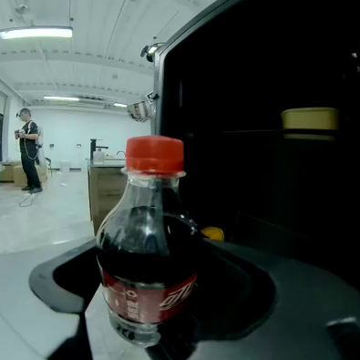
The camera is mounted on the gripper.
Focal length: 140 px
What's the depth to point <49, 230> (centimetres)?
101.3 centimetres
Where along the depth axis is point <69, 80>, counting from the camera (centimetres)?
258.9 centimetres
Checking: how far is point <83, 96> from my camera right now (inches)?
140.6 inches
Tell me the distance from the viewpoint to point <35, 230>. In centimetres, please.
90.5 centimetres
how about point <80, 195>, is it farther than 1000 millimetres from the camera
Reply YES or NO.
YES
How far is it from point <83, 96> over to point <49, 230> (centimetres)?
482.9 centimetres
